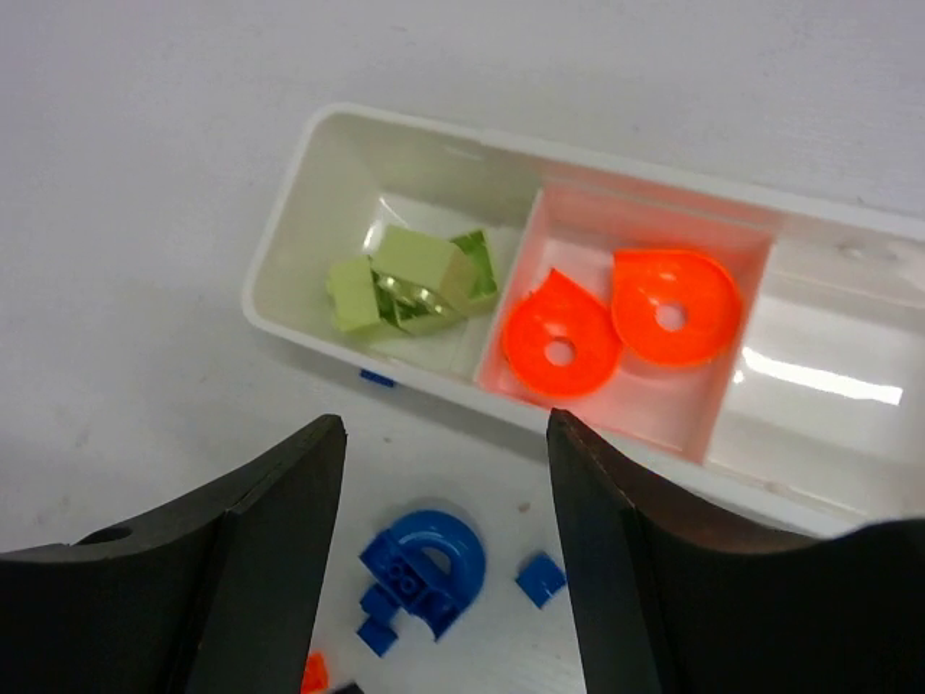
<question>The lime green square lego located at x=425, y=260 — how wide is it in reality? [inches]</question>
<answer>roughly 0.8 in</answer>
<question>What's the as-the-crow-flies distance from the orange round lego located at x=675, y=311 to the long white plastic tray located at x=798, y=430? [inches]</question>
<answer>roughly 2.6 in</answer>
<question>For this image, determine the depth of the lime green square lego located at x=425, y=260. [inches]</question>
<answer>roughly 8.5 in</answer>
